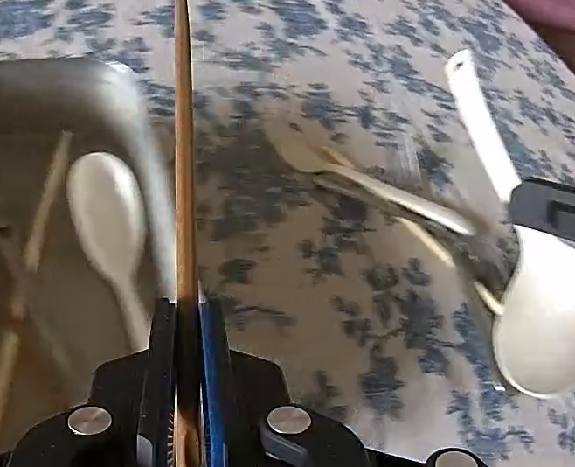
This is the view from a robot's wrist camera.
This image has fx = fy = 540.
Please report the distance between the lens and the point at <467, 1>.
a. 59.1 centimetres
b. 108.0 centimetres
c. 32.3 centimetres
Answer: a.
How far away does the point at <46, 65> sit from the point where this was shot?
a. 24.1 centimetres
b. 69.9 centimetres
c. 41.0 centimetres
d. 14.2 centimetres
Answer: a.
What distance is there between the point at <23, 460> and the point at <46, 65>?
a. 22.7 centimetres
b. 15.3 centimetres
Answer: a.
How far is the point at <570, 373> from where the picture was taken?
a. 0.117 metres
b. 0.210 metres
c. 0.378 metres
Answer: b.
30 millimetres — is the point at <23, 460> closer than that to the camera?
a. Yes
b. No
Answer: b.
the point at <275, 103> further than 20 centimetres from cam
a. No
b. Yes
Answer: b.
